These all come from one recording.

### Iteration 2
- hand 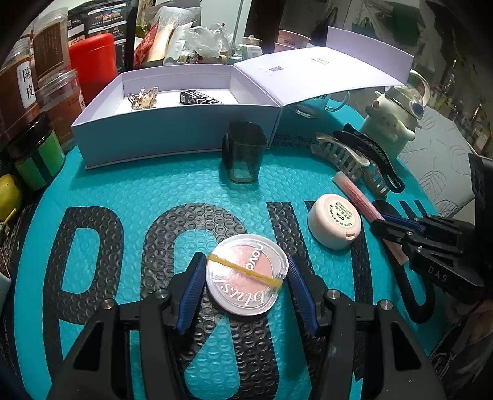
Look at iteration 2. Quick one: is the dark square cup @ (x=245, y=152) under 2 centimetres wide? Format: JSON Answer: {"value": false}

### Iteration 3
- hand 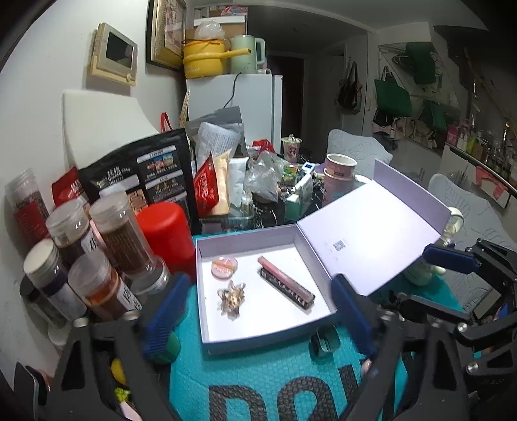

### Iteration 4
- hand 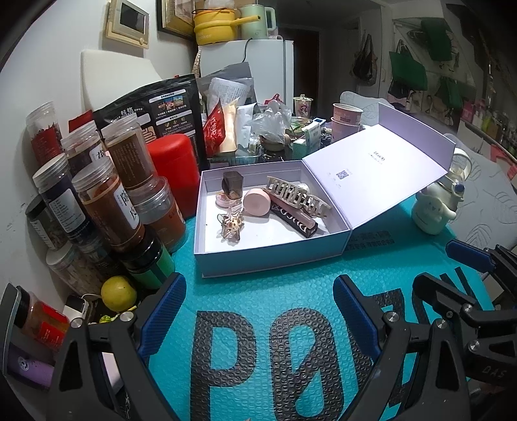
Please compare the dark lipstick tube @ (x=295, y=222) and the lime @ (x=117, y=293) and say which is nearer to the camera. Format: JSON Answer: {"value": "lime"}
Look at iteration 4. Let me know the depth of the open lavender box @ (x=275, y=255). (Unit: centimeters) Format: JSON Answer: {"value_cm": 26.8}
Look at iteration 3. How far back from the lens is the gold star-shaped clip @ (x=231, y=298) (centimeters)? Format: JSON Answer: {"value_cm": 31.0}
